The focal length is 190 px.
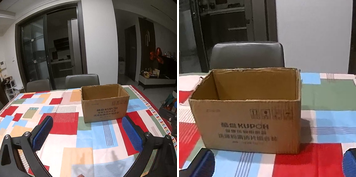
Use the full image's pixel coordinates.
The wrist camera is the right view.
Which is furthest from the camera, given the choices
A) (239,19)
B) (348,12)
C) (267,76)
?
(239,19)

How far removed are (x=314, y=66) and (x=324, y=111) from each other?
1084mm

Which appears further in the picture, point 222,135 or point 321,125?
point 321,125

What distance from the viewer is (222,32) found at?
11.802ft

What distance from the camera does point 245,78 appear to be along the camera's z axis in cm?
50.0

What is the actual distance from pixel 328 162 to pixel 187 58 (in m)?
1.866

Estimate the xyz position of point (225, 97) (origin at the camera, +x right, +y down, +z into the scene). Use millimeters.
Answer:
(-119, 25, 538)

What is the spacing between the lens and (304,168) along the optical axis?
0.384m

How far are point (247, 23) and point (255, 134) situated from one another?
5.024 ft

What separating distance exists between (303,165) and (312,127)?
0.132m

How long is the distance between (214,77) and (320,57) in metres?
1.202

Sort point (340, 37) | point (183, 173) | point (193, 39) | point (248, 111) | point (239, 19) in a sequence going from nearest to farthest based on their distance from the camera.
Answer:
point (183, 173)
point (248, 111)
point (340, 37)
point (193, 39)
point (239, 19)

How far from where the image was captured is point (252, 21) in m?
1.741

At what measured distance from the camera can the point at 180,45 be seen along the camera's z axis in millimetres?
1832

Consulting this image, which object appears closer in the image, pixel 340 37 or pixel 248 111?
pixel 248 111

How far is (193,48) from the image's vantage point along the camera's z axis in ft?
5.996

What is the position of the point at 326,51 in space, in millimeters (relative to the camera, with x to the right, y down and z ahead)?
(482, -305, 1502)

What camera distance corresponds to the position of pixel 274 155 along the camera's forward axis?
427 millimetres

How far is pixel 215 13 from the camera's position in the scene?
3.368 meters

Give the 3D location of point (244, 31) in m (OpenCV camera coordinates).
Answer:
(-0.434, -1.076, 3.523)

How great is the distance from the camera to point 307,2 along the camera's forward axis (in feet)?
4.376

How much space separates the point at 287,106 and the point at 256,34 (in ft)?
4.982
